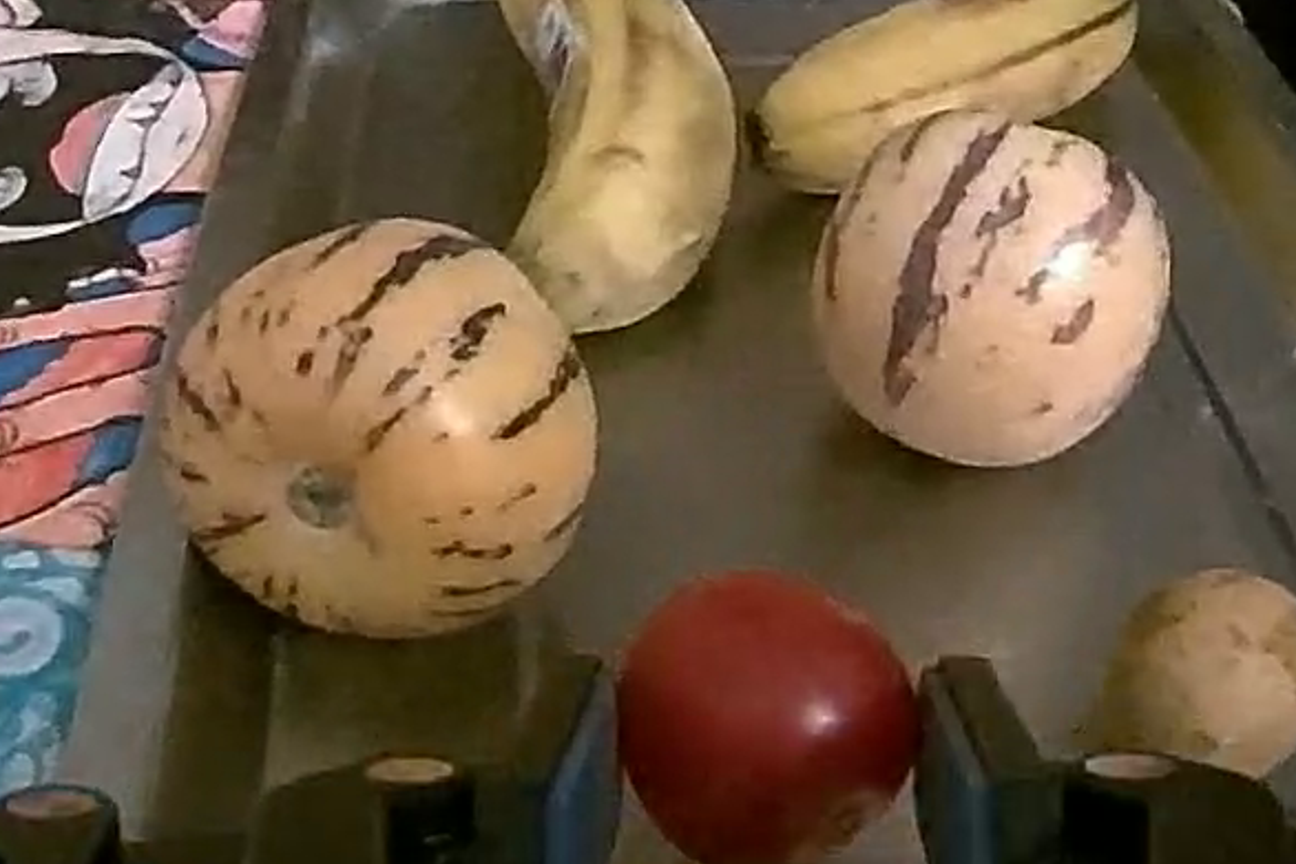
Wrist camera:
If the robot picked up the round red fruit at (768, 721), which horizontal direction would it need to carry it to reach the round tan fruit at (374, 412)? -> left
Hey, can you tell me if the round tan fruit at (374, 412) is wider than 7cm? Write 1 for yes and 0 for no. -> 0
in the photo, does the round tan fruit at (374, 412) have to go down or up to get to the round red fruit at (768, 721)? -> down
